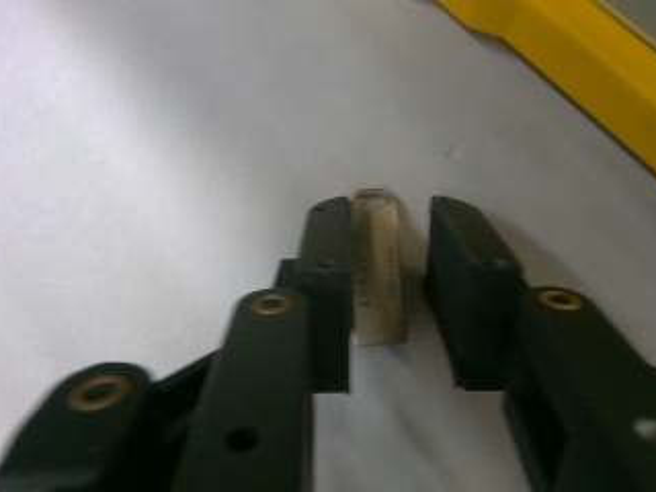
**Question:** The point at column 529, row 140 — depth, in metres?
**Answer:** roughly 0.116 metres

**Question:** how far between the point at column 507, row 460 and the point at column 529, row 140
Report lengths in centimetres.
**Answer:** roughly 8.0 centimetres

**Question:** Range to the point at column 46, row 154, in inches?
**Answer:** roughly 5.0 inches

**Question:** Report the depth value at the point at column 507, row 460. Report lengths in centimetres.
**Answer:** roughly 9.7 centimetres

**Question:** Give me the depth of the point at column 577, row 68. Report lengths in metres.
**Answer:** roughly 0.099 metres

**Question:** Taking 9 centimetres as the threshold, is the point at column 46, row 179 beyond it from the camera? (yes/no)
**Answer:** yes

